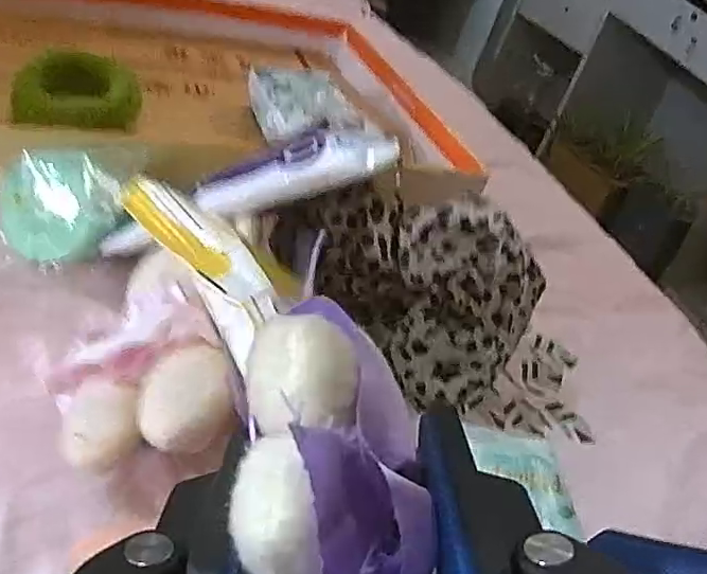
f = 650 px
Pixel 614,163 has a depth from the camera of 1.498 metres.
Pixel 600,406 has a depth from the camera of 0.271 metres.
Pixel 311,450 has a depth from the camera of 0.079 metres.
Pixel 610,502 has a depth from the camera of 0.224 metres.
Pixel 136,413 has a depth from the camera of 0.152 metres.
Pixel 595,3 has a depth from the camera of 1.439 metres.
